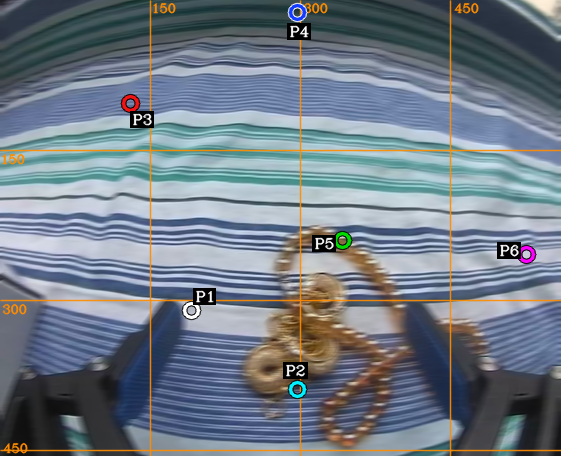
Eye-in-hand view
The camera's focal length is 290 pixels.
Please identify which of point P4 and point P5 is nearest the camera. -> Point P5, it seems.
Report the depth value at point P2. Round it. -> That's 12cm.
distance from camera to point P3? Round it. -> I'd estimate 21cm.
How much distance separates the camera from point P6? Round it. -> Estimated at 16cm.
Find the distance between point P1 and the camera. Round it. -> It's 14cm away.
